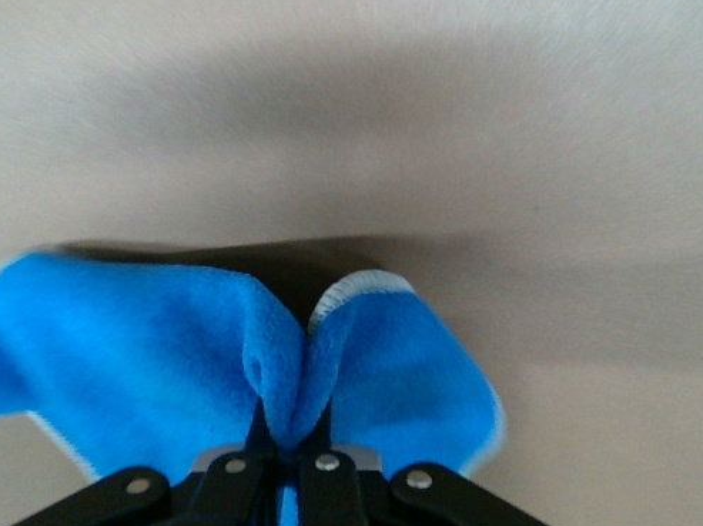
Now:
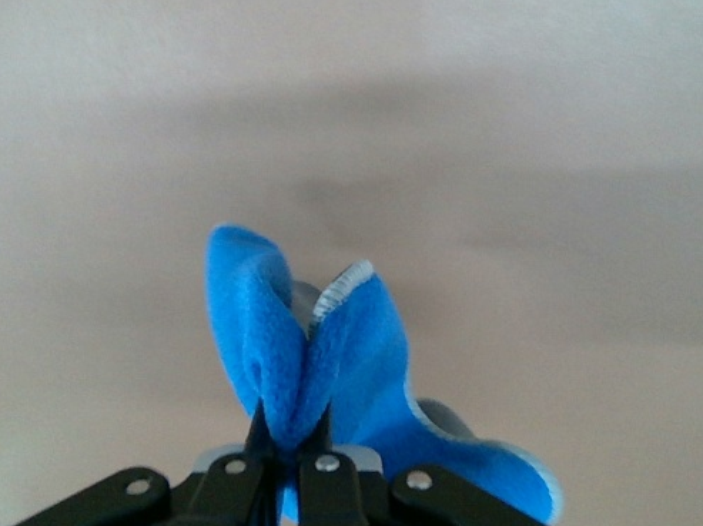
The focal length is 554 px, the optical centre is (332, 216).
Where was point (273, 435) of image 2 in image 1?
on the gripper
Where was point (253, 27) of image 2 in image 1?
[14, 94]
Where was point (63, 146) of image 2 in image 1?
out of view
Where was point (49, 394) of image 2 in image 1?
out of view
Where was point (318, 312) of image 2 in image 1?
moved
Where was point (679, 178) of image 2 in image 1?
out of view
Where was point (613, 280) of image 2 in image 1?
out of view
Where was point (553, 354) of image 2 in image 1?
out of view
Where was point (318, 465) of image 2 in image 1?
on the gripper
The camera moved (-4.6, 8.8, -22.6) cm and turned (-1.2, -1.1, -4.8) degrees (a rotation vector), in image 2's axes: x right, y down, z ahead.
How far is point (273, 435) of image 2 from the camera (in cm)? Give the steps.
Match in image 1: it moves with the camera, so can't triangulate
Depth ≈ 13.2 cm
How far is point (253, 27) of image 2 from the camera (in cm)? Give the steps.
Match in image 1: (14, 94)
Lens distortion: small
Without the rotation = (14, 94) rotated by (1.2, 1.1, 4.8) degrees = (38, 57)
Shift in x = 38 - 253 = -215 px
Pixels from centre = 38 - 332 = -294 px
Depth = (focal length * move right - pixels from centre * move ahead) / shift = (554 * (-4.6) - (-294) * (-22.6)) / (-215) = (-2548.4 - 6644.4) / (-215) = -9192.8 / (-215) = 42.8 cm
